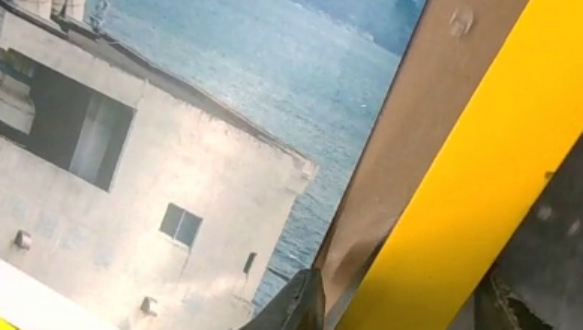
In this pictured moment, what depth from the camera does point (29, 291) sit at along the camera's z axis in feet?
0.657

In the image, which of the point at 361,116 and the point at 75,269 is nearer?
the point at 361,116

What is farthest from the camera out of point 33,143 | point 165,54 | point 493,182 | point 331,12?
point 33,143

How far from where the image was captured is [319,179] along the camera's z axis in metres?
0.156

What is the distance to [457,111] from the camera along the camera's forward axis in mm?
138

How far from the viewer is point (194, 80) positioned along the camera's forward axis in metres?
0.165

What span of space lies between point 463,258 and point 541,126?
31 mm

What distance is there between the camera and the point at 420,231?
12.8cm

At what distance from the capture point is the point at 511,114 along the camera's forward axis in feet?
0.377

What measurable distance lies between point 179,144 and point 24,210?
0.055m

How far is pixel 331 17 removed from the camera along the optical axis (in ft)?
0.478

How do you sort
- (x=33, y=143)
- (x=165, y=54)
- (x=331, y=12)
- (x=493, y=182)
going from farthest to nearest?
(x=33, y=143), (x=165, y=54), (x=331, y=12), (x=493, y=182)

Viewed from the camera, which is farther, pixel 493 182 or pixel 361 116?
pixel 361 116

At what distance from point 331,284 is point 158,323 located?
0.175 feet

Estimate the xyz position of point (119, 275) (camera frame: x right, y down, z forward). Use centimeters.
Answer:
(-4.6, 3.0, 18.6)

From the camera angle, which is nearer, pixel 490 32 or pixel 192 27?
pixel 490 32

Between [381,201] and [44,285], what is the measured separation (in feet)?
0.345

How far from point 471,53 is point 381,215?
0.043 m

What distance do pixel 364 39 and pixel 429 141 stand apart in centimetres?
2.6

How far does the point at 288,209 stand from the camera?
0.530 feet

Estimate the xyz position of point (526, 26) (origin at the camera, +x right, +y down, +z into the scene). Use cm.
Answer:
(4.1, -2.4, 11.0)

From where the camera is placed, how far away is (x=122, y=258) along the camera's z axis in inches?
7.26

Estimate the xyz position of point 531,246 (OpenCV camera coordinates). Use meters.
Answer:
(0.054, 0.018, 0.139)
